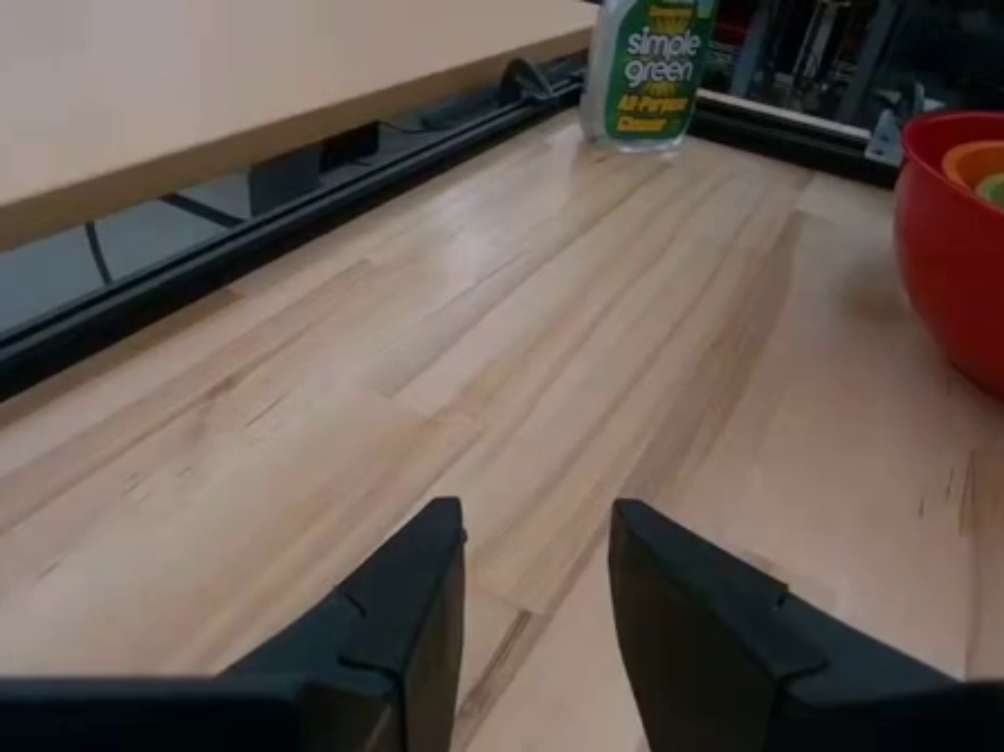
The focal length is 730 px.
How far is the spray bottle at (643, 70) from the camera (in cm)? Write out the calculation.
Real span ≈ 10.0 cm
Endpoints: (589, 61), (699, 80)
Span in pixels = √((699 − 589)² + (80 − 61)²) = 112 px
Depth = focal length × real span ÷ span in pixels = 730 × 10.0 ÷ 112 = 65.2 cm
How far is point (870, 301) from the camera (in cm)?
47.7
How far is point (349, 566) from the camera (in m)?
0.275
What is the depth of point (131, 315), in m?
0.376
